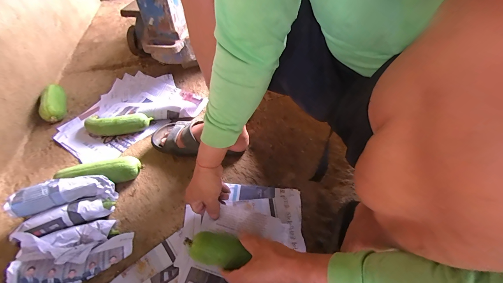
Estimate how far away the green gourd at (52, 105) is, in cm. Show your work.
Opposite edges: (52, 83), (52, 123)
True size ≈ 13.7 cm
Apparent size = 123 - 83 = 40 px
Focal length ≈ 220 px
Distance = focal length * true size / apparent size = 220 * 13.7 / 40 = 75.3 cm
